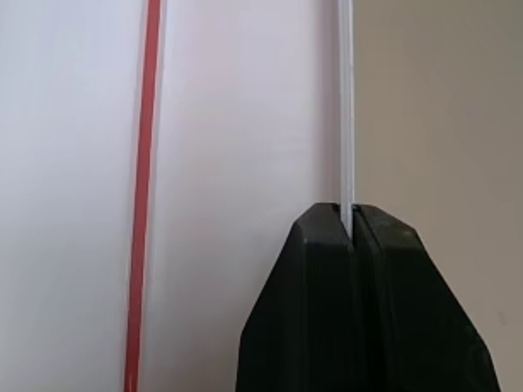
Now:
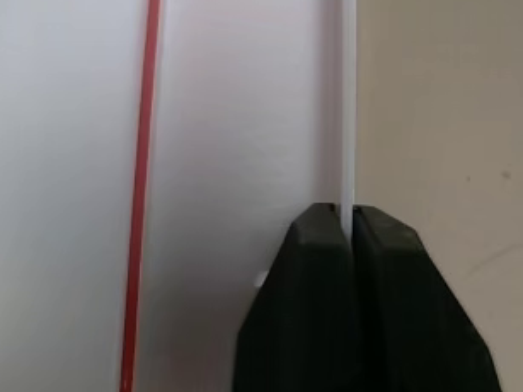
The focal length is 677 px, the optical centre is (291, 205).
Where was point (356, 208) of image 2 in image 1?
on the gripper
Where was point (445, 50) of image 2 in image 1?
[445, 203]
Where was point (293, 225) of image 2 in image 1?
on the gripper
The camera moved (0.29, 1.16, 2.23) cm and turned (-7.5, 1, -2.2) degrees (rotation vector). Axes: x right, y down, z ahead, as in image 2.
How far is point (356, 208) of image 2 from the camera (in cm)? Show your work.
Match in image 1: it moves with the camera, so can't triangulate
Depth by eye ≈ 11.6 cm
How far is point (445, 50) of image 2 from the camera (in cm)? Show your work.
Match in image 1: (445, 203)
Lens distortion: small
Without the rotation = (445, 203) rotated by (7.5, -1, 2.2) degrees = (436, 120)
Parallax in y = 120 − 50 = 70 px
Pixels from centre = 120 − 205 = -85 px
Depth = (focal length × move down − pixels from centre × move ahead) ÷ parallax = (677 × 1.16 − (-85) × 2.23) ÷ 70 = (785.32 − (-189.55)) ÷ 70 = 974.87 ÷ 70 = 13.9 cm
